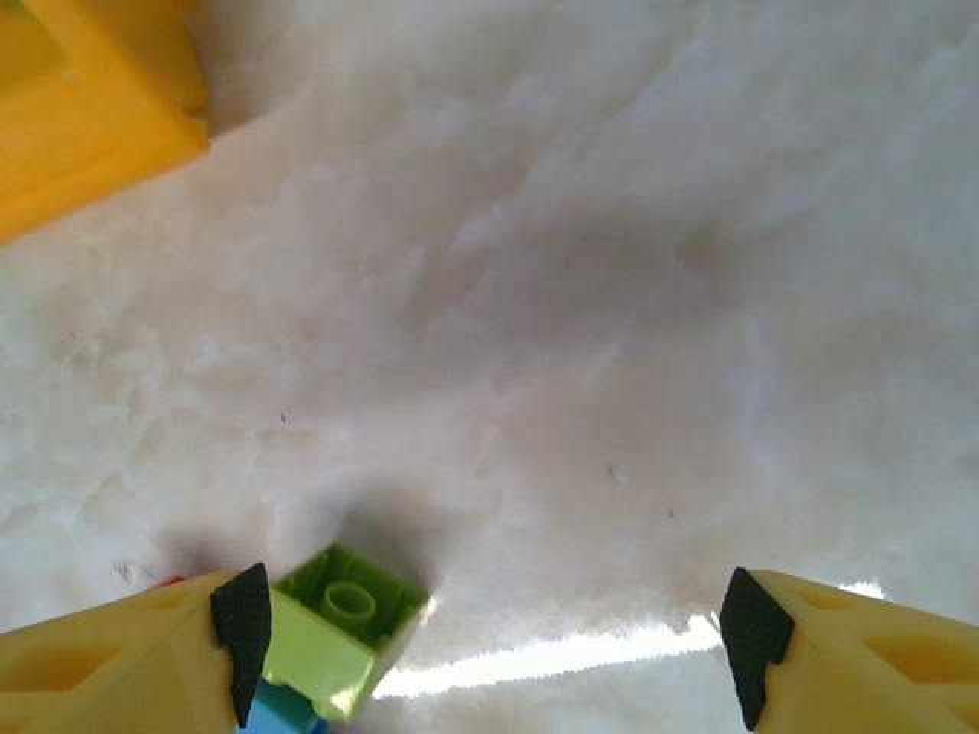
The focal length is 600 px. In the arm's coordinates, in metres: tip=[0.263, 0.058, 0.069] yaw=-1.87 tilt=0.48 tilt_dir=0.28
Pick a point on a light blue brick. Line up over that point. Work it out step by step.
Light blue brick: at (276, 711)
Where the gripper would land: (558, 501)
Offset right in the picture ≈ -0.062 m
Offset up in the picture ≈ -0.049 m
Picture right, in the arm's axes = (cos(yaw), sin(yaw)) = (cos(-1.87), sin(-1.87)) = (-0.295, -0.956)
Picture up, in the arm's axes = (-sin(yaw), cos(yaw)) = (0.956, -0.295)
Move = offset right * picture right + offset up * picture up = -0.062 * (-0.295, -0.956) + (-0.049) * (0.956, -0.295) = (-0.029, 0.074) m
Target = tip + move = (0.263, 0.058) + (-0.029, 0.074) = (0.234, 0.132) m
Length of the move = sqrt((-0.029)^2 + 0.074^2) = 0.079 m
Lined up before the move (within 0.02 m)? 0.079 >= 0.02, so no
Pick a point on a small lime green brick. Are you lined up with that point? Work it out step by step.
Small lime green brick: at (344, 620)
Where the gripper would land: (558, 501)
Offset right in the picture ≈ -0.047 m
Offset up in the picture ≈ -0.026 m
Picture right, in the arm's axes = (cos(yaw), sin(yaw)) = (cos(-1.87), sin(-1.87)) = (-0.295, -0.956)
Picture up, in the arm's axes = (-sin(yaw), cos(yaw)) = (0.956, -0.295)
Move = offset right * picture right + offset up * picture up = -0.047 * (-0.295, -0.956) + (-0.026) * (0.956, -0.295) = (-0.011, 0.053) m
Target = tip + move = (0.263, 0.058) + (-0.011, 0.053) = (0.252, 0.111) m
Length of the move = sqrt((-0.011)^2 + 0.053^2) = 0.054 m
Lined up (within 0.02 m)? 0.054 >= 0.02, so no
